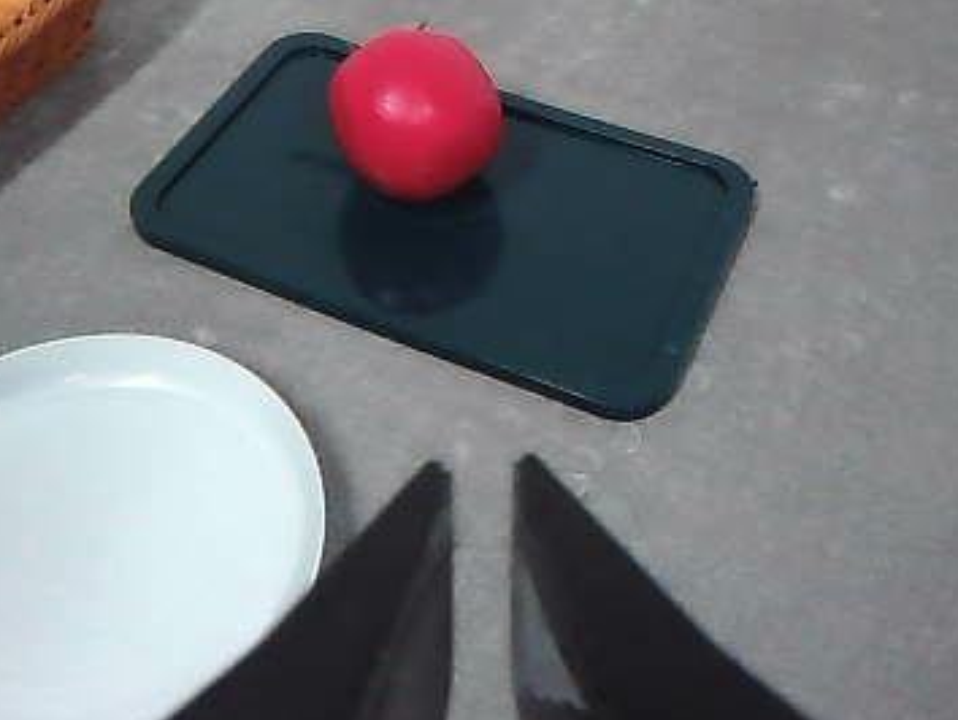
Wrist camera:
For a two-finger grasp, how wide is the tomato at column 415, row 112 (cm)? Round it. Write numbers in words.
Seven centimetres.
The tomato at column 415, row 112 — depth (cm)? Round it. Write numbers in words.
Fifty-three centimetres.
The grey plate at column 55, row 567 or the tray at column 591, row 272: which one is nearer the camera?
The grey plate.
